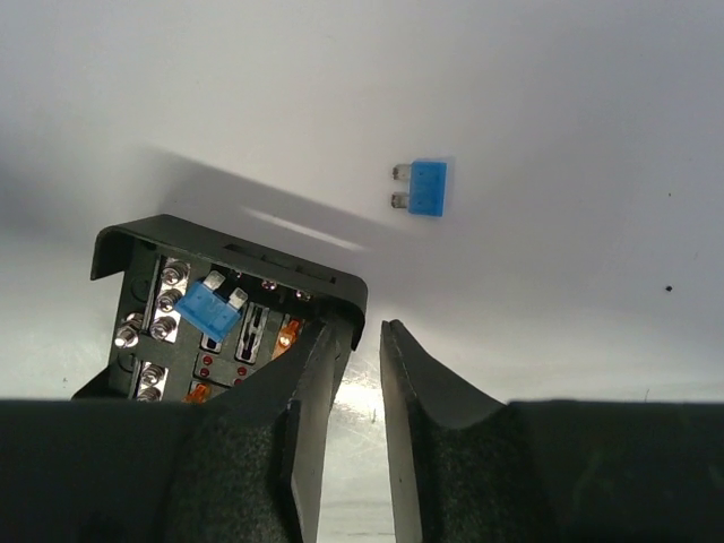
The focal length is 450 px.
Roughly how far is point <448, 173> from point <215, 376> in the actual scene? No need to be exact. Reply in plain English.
From point <448, 173> to point <215, 376> it is 4in.
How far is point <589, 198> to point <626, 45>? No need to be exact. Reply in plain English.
From point <589, 198> to point <626, 45> it is 2in.
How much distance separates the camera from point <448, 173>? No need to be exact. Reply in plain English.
From where the picture was taken, point <448, 173> is about 6in away.
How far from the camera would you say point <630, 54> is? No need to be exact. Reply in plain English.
Relative to the camera, point <630, 54> sits at a depth of 6in.
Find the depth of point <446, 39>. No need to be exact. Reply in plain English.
Point <446, 39> is at a depth of 6in.
